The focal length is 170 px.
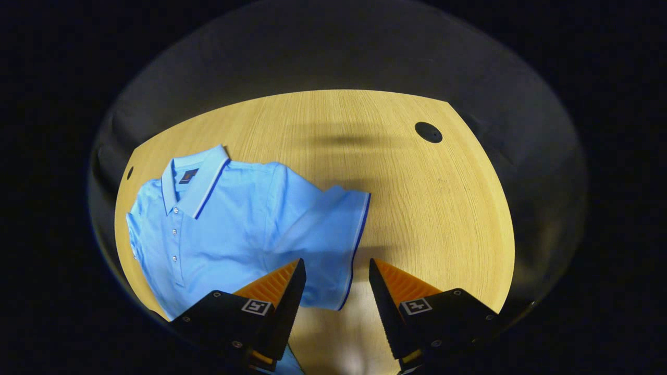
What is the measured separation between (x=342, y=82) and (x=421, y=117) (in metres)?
0.165

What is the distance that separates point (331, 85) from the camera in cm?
25.9

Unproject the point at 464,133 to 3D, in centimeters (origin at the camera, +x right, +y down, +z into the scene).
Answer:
(26.0, -13.3, 23.9)

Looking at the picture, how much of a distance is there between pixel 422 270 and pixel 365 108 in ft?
0.936

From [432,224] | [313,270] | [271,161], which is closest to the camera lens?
[313,270]

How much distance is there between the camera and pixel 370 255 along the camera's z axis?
159 mm

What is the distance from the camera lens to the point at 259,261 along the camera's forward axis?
14.7 centimetres

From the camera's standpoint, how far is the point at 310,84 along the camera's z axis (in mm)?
250

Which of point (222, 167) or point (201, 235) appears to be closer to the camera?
point (201, 235)

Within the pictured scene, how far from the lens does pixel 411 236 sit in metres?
0.166

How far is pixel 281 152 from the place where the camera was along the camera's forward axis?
21.0 centimetres

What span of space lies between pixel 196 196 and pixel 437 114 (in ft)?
1.472

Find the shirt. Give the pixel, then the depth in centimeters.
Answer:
[234,228], 15.9 centimeters

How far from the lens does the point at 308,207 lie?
0.180 meters

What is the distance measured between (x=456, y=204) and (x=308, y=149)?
8.57 inches

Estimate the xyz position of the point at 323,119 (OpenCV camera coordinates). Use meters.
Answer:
(-0.017, -0.128, 0.235)

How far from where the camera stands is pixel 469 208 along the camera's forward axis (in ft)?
0.583

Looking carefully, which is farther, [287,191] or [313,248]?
[287,191]
